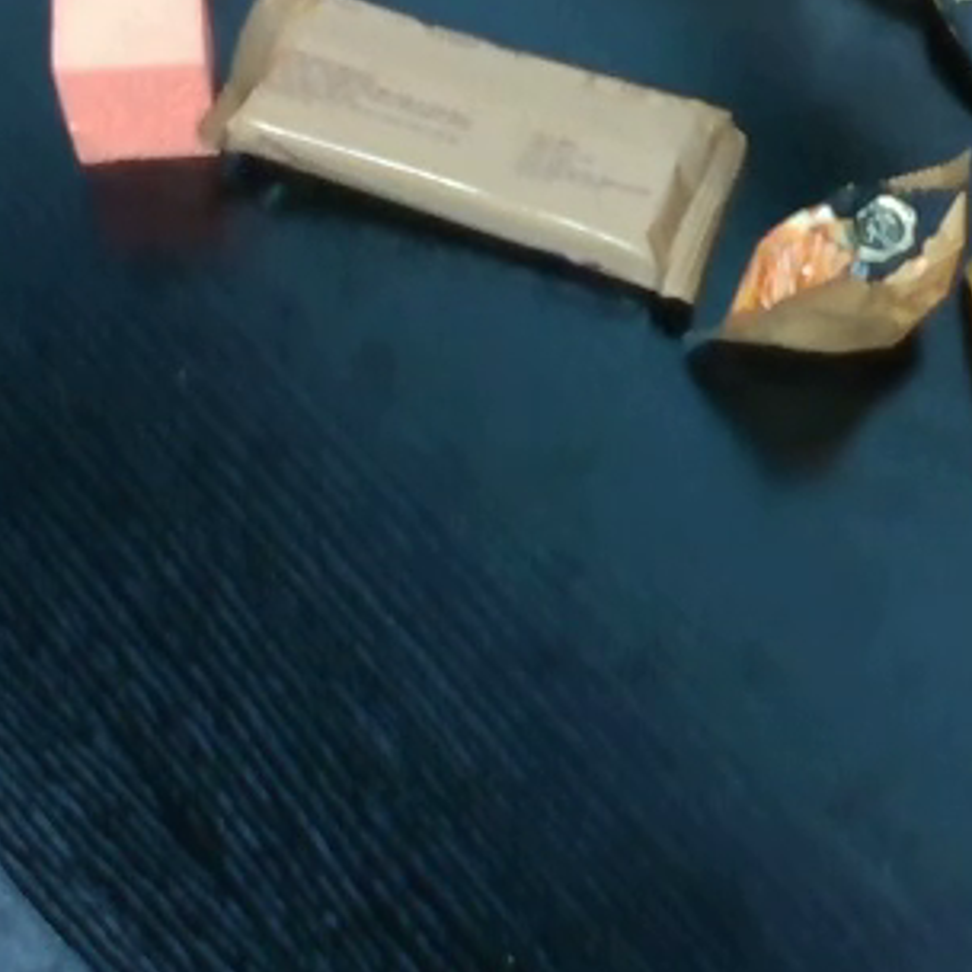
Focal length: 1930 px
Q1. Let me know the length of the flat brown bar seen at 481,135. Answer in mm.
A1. In real life, the flat brown bar seen at 481,135 is about 134 millimeters long.

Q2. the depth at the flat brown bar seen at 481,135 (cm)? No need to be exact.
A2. The range from the camera to the flat brown bar seen at 481,135 is 50 centimeters.

